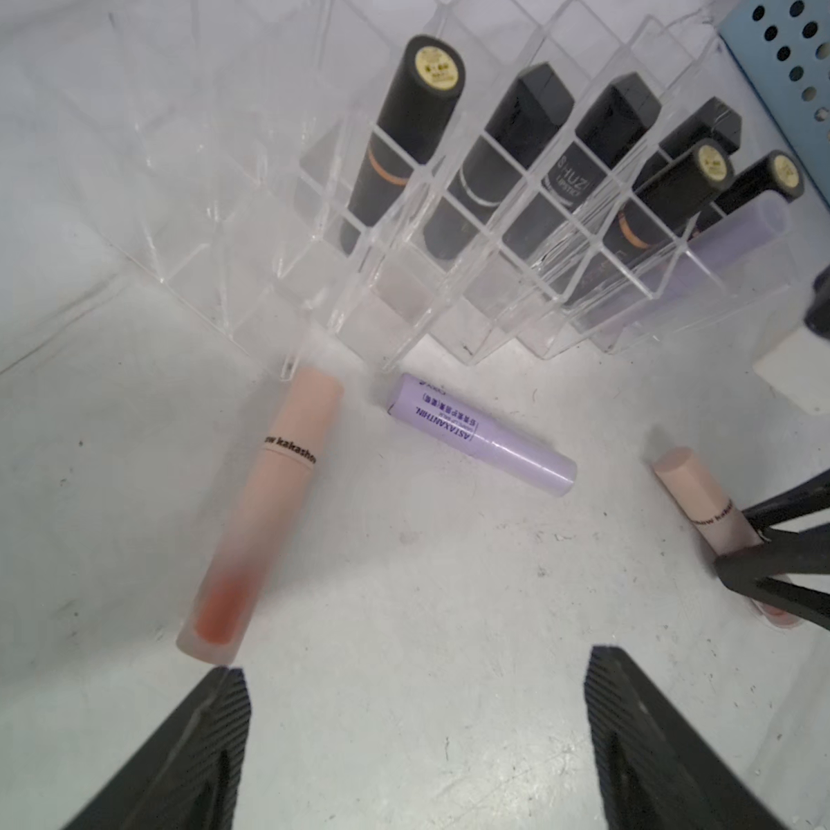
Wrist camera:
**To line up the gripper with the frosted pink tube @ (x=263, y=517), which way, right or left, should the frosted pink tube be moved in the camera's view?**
right

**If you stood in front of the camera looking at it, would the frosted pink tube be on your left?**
no

